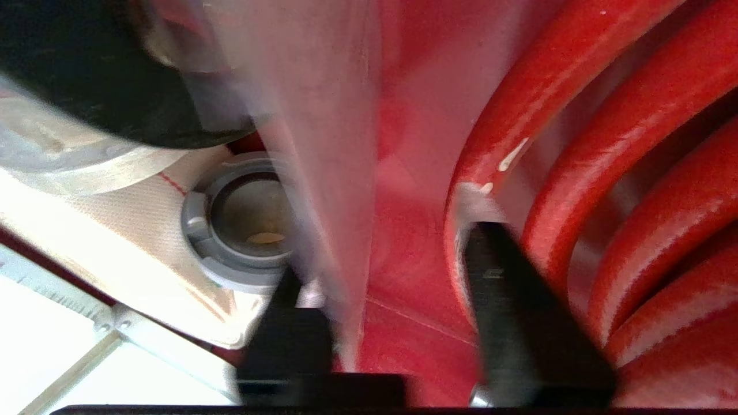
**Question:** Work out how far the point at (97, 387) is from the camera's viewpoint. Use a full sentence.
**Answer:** The point at (97, 387) appears at a camera distance of 40.4 centimeters.

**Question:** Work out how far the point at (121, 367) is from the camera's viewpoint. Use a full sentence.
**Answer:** The point at (121, 367) appears at a camera distance of 40.2 centimeters.

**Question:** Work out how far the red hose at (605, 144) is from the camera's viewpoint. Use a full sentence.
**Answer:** The red hose at (605, 144) appears at a camera distance of 11.6 centimeters.

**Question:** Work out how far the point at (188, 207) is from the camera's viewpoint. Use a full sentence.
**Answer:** The point at (188, 207) appears at a camera distance of 23.9 centimeters.

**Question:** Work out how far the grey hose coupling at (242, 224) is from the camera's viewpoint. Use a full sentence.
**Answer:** The grey hose coupling at (242, 224) appears at a camera distance of 26.0 centimeters.

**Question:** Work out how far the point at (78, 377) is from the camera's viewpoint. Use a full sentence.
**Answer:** The point at (78, 377) appears at a camera distance of 41.3 centimeters.

